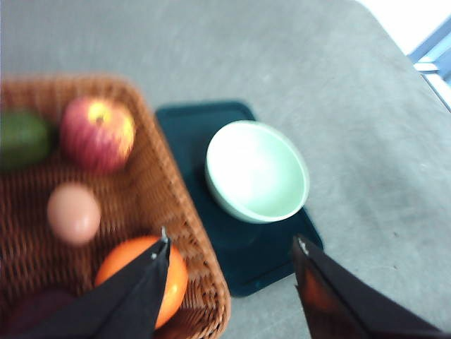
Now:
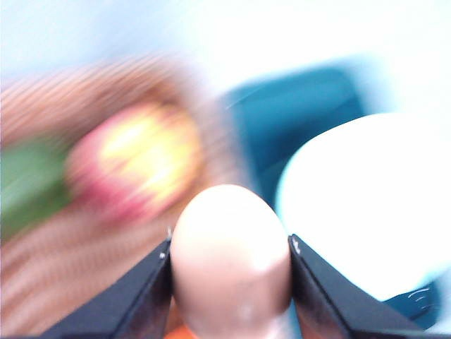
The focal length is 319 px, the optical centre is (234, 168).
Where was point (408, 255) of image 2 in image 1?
[290, 200]
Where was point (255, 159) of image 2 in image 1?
[188, 148]
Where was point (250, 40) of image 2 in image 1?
[182, 77]
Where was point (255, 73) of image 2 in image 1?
[186, 96]
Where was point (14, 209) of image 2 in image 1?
[21, 142]
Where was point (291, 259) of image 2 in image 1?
on the gripper
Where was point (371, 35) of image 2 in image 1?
[261, 85]
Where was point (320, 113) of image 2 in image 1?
hidden
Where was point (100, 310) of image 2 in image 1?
on the gripper
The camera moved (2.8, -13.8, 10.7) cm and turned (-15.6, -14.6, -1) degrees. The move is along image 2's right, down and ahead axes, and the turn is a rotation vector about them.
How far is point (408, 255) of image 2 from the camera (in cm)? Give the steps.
Same point in image 1: (290, 200)
Lens distortion: small
Without the rotation = (290, 200) rotated by (15.6, 14.6, 1) degrees = (381, 113)
Shift in y = 113 - 255 = -142 px
Pixels from centre = 113 - 168 = -55 px
Depth = (focal length × move down - pixels from centre × move ahead) / shift = (319 × (-13.8) - (-55) × 10.7) / (-142) = (-4402.2 - (-588.5)) / (-142) = -3813.7 / (-142) = 26.9 cm
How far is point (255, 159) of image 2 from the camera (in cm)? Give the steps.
Same point in image 1: (188, 148)
Lens distortion: small
Without the rotation = (188, 148) rotated by (15.6, 14.6, 1) degrees = (271, 57)
Shift in y = 57 - 159 = -102 px
Pixels from centre = 57 - 168 = -111 px
Depth = (focal length × move down - pixels from centre × move ahead) / shift = (319 × (-13.8) - (-111) × 10.7) / (-102) = (-4402.2 - (-1187.7)) / (-102) = -3214.5 / (-102) = 31.5 cm
